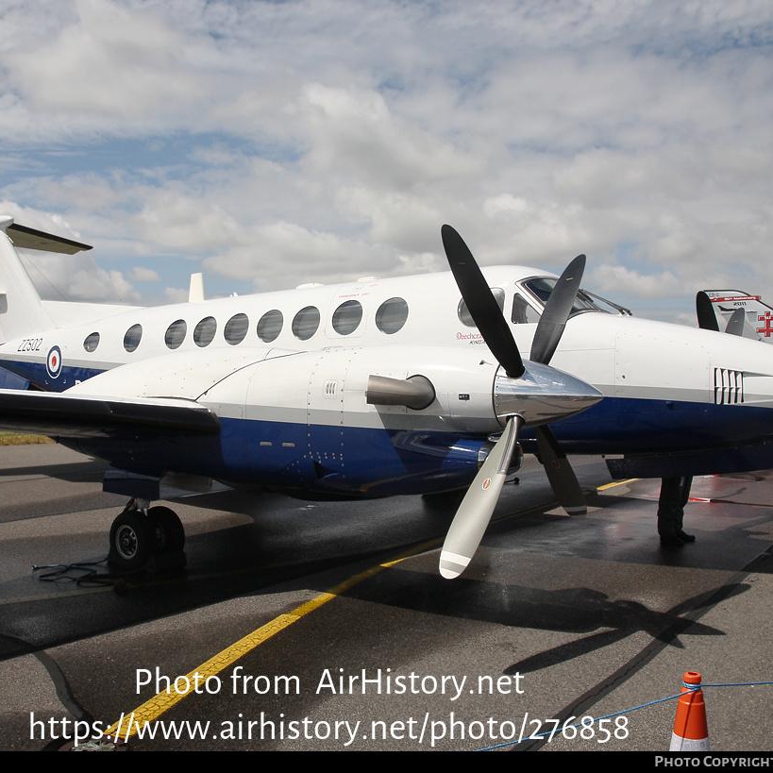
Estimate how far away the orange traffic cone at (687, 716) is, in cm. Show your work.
Edge pixels: (689, 671), (689, 751)
Actual size ≈ 30.6 cm
Apparent size = 751 - 671 = 80 px
Focal length ≈ 630 px
Depth = focal length * actual size / apparent size = 630 * 30.6 / 80 = 241.0 cm
